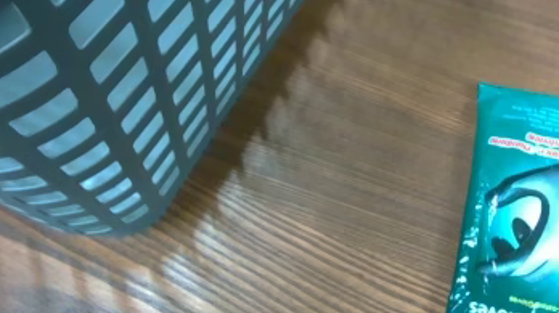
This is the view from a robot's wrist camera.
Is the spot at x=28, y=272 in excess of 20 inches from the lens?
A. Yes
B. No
B
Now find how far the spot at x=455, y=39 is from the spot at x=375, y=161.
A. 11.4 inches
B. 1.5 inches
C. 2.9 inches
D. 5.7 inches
D
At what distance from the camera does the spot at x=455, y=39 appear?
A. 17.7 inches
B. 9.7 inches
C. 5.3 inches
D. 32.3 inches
A
